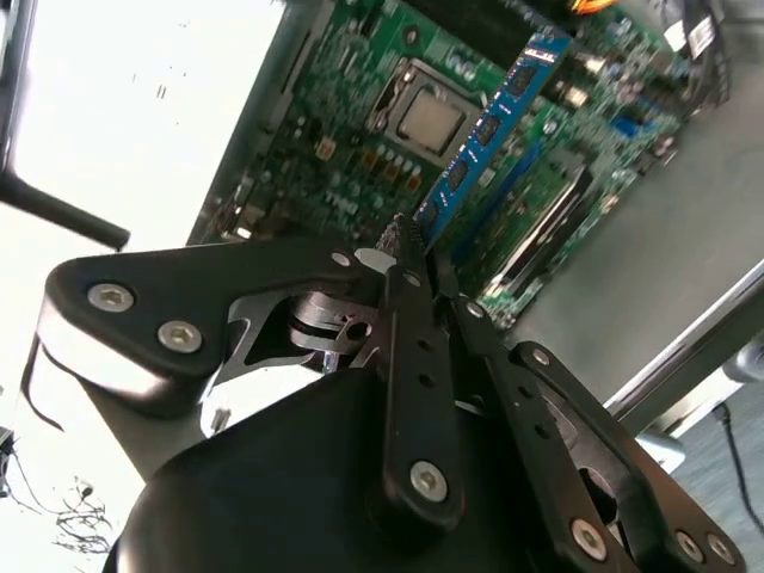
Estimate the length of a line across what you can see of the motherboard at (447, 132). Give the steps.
True size ≈ 26.0 cm
Endpoints: (284, 84), (628, 187)
Apparent size = √((628 − 284)² + (187 − 84)²) = 359 px
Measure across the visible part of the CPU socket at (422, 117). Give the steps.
True size ≈ 5.2 cm
Endpoints: (406, 147), (445, 78)
Apparent size = √((445 − 406)² + (147 − 78)²) = 79 px
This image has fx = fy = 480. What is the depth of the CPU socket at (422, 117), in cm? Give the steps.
Depth = focal length × true size / apparent size = 480 × 5.2 / 79 = 31.6 cm
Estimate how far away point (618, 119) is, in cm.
32.2
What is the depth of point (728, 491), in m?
2.00
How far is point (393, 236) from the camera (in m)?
0.16
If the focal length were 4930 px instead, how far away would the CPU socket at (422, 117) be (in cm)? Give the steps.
Depth = focal length × true size / apparent size = 4930 × 5.2 / 79 = 324.5 cm
